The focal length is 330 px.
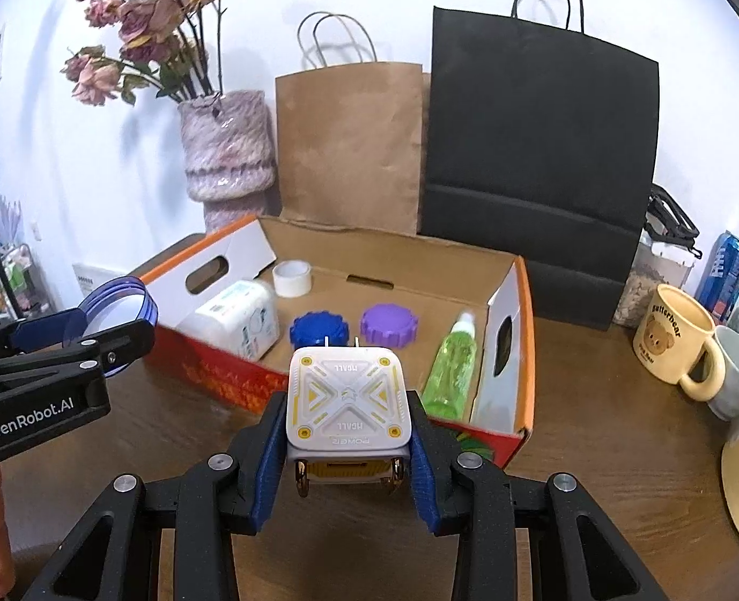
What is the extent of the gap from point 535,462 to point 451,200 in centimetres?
25.2

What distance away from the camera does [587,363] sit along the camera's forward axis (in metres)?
0.28

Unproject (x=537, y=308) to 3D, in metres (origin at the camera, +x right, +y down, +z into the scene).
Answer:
(0.192, 0.008, 0.342)

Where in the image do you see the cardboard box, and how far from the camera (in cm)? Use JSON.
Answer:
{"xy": [524, 335], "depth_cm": 20.5}

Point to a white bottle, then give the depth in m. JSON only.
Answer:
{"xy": [237, 319], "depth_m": 0.227}

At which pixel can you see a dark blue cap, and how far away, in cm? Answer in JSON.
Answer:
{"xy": [319, 328], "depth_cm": 28.6}

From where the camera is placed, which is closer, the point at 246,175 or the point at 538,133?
the point at 538,133

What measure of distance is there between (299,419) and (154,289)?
9.99 inches

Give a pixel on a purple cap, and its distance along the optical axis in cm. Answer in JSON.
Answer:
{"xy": [389, 325], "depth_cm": 29.3}

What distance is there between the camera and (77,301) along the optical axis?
928 millimetres

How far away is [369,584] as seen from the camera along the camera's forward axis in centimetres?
12.7

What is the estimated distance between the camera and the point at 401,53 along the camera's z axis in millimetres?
336

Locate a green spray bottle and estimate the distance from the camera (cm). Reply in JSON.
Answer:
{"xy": [452, 372], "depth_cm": 23.8}

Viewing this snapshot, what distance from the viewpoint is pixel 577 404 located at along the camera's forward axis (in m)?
0.23

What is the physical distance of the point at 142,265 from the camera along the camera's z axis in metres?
0.44

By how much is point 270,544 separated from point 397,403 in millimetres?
131

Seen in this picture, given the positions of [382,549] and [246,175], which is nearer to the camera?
[382,549]

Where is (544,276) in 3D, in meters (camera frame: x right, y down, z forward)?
(0.191, -0.027, 0.324)

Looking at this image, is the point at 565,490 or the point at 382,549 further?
the point at 382,549

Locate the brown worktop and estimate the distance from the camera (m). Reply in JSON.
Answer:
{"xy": [591, 458], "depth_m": 0.188}

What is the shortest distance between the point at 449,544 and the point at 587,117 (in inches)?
14.46

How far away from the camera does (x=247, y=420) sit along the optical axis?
219 mm

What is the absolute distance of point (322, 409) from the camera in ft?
0.31
